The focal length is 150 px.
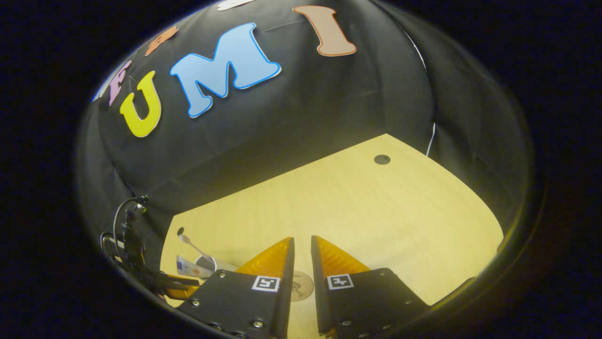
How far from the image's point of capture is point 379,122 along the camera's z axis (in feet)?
1.50

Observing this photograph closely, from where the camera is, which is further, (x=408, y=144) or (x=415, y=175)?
(x=408, y=144)

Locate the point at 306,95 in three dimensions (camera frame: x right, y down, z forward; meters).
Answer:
(0.025, -0.281, 0.369)

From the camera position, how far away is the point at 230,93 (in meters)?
0.34

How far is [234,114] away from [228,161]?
18.1 cm

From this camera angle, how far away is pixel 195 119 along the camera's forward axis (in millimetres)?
373

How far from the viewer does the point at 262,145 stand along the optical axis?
1.506 feet

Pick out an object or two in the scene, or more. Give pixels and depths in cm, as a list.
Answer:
- coaster [301, 285]: 20.1 cm
- cup [206, 262]: 22.9 cm

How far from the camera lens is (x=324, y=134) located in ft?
1.53

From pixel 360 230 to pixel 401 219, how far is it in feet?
0.28

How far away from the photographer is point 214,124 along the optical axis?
0.39 metres

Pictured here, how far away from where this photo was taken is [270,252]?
0.364 ft

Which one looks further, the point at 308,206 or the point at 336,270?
the point at 308,206

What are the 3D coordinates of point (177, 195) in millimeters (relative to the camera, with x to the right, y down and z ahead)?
(-549, 56, 546)

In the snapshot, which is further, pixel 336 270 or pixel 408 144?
pixel 408 144

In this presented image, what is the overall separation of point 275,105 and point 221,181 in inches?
13.99

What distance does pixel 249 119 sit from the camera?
396mm

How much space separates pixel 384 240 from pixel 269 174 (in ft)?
1.41
